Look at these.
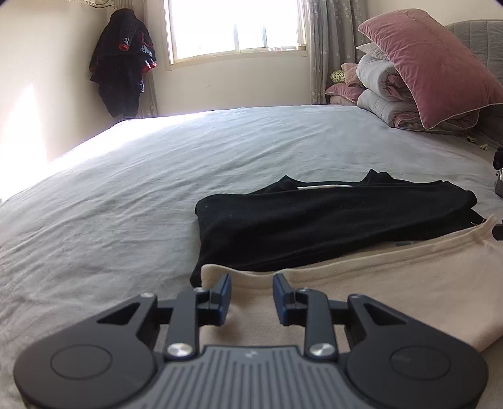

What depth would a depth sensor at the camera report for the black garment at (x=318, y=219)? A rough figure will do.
27 cm
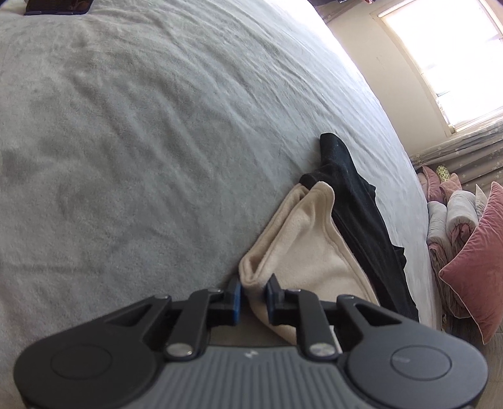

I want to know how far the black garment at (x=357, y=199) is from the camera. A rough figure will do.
30 cm
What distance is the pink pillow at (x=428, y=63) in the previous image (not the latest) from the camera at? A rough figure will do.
57 cm
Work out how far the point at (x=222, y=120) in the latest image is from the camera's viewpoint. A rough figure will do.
20 cm
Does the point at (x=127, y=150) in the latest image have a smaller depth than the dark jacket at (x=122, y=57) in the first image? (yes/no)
yes
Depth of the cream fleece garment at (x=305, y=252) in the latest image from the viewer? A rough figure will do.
20 cm
